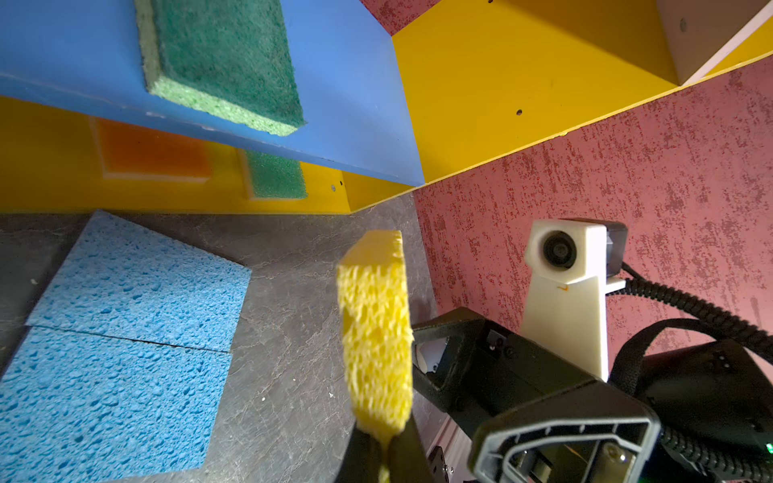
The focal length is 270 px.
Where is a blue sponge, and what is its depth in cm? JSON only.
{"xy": [135, 285], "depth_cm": 19.7}
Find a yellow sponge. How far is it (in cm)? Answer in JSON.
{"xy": [379, 314], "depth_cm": 6.4}
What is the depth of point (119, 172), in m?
0.19
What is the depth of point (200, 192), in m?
0.25
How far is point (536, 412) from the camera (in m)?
0.10
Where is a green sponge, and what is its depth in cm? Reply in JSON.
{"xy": [213, 46], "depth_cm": 12.4}
